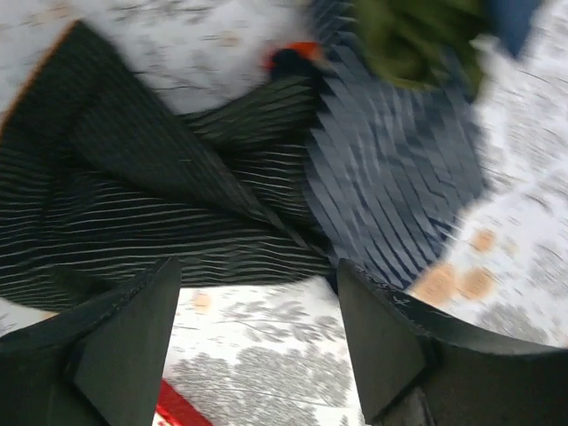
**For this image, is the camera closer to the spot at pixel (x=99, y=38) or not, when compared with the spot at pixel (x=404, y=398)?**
Nope.

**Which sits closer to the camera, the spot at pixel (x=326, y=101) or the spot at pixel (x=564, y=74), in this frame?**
The spot at pixel (x=326, y=101).

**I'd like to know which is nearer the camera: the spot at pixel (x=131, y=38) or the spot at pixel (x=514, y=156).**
The spot at pixel (x=131, y=38).

